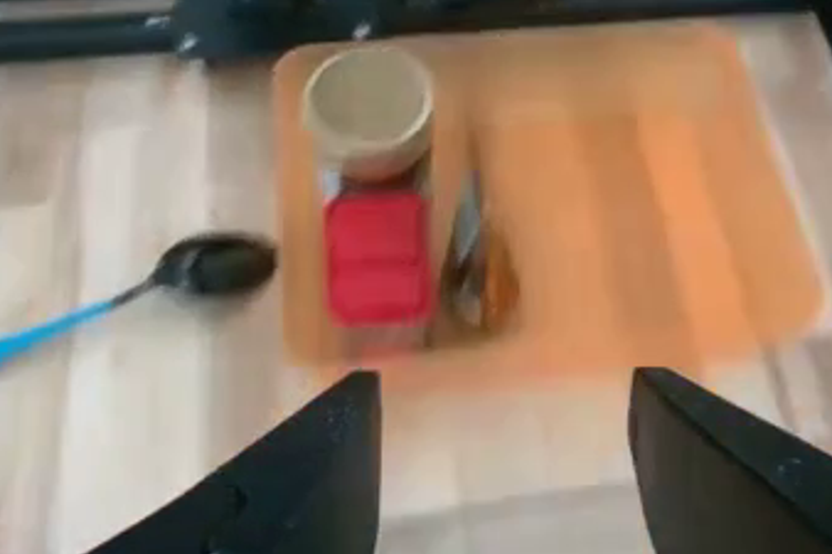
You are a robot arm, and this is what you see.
If the gripper moved right, as seen from its wrist camera, would that carry it toward the brown-lidded jar at pixel [368, 109]? no
Facing the lens head-on, would the orange board at pixel [688, 185] be off to your left or right? left
If the gripper visits the brown-lidded jar at pixel [368, 109] and then comes home, is the homeward part of the trip rightward as seen from the wrist camera? yes
